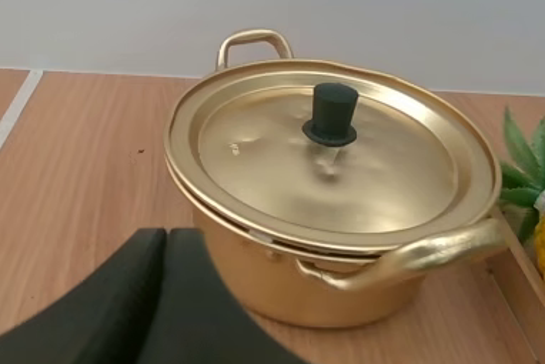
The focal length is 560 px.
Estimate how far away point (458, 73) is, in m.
0.499
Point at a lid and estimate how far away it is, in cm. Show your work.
Location: (323, 156)
Edge pixels: (180, 100), (483, 214)
Apparent span = √((483 − 180)² + (214 − 100)²) = 324 px
Physical span ≈ 16.5 cm
Distance from the camera = focal length × physical span / apparent span = 560 × 16.5 / 324 = 28.5 cm
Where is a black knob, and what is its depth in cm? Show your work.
Location: (328, 127)
Edge pixels: (329, 146), (331, 83)
Apparent span = √((331 − 329)² + (146 − 83)²) = 63 px
Physical span ≈ 3.1 cm
Distance from the camera = focal length × physical span / apparent span = 560 × 3.1 / 63 = 27.6 cm
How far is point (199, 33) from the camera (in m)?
0.477
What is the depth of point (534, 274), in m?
0.282
